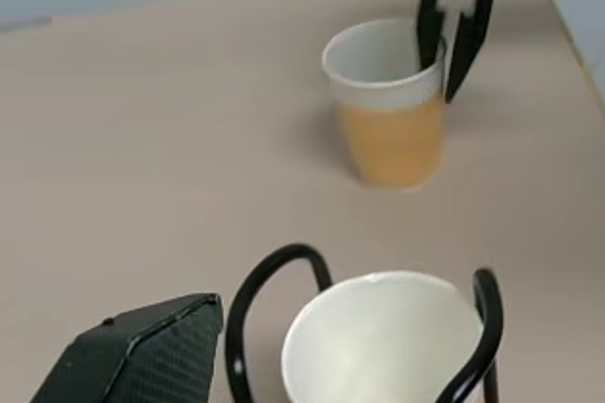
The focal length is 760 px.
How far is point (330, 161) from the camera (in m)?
0.50
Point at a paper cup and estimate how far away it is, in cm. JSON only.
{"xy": [388, 103], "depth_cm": 42.4}
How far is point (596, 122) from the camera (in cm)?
48.9
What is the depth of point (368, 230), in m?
0.45
